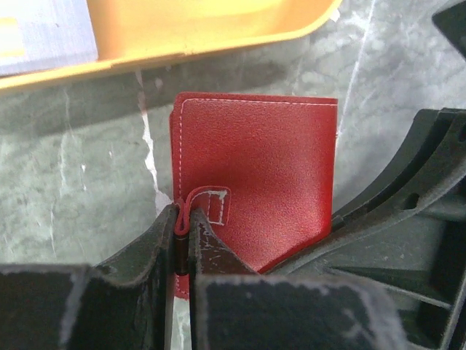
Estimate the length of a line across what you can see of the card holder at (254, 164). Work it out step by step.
True span ≈ 7.6 cm
Edge pixels: (173, 180), (332, 186)
Span in the image = √((332 - 173)² + (186 - 180)²) = 159 px
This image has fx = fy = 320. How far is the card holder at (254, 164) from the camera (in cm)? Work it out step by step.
Depth = focal length · true span / span in the image = 320 · 7.6 / 159 = 15.3 cm
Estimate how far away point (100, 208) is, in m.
0.15
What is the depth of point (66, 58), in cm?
10.4
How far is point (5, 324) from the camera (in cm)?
3.1
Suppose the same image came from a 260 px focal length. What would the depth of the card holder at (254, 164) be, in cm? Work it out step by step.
Depth = focal length · true span / span in the image = 260 · 7.6 / 159 = 12.4 cm
